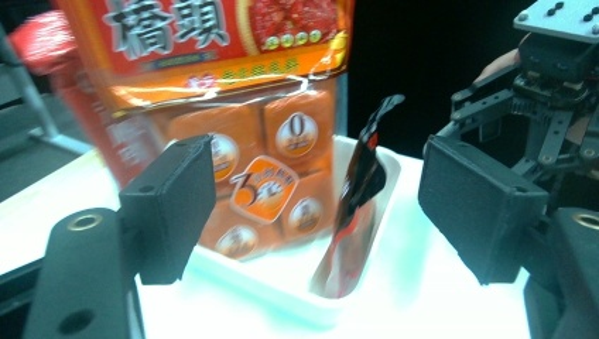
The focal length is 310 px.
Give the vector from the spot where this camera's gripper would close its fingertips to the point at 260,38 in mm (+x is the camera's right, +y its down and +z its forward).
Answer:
(-32, -87, 105)

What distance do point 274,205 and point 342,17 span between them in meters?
0.160

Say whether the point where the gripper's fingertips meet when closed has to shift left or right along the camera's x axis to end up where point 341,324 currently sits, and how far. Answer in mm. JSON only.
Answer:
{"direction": "right", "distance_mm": 29}

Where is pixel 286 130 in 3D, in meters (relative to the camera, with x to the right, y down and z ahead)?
(-0.011, -0.031, 0.245)

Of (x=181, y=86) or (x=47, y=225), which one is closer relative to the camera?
(x=181, y=86)

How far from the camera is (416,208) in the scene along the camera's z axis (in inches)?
14.01

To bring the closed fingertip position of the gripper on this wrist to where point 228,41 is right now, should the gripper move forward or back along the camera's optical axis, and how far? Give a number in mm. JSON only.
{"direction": "forward", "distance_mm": 97}

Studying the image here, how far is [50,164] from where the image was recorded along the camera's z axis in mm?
1396

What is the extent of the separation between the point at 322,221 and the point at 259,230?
0.066 meters

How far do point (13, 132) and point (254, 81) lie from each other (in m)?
1.986

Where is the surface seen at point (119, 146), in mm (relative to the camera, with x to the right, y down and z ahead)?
(-137, -18, 233)

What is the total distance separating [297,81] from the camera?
23.6 centimetres

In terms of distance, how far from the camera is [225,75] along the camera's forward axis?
213mm

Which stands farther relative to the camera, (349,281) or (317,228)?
(317,228)

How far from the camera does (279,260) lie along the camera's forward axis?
0.291 meters

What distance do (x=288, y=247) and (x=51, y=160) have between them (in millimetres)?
1607

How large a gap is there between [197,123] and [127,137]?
0.064 metres

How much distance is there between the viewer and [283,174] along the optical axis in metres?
0.260

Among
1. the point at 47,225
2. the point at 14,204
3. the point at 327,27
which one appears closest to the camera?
the point at 327,27

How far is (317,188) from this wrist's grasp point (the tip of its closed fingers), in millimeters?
178

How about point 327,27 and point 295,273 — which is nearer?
point 327,27

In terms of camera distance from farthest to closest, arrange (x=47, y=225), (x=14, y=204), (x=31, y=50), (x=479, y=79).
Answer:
(x=14, y=204)
(x=47, y=225)
(x=479, y=79)
(x=31, y=50)

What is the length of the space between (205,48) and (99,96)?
2.84 inches

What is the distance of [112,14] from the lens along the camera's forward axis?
17.1 centimetres

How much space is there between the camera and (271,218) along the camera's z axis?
26.7 centimetres

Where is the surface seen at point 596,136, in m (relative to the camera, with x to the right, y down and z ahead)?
(0.194, -0.022, 0.199)

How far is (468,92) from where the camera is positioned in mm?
262
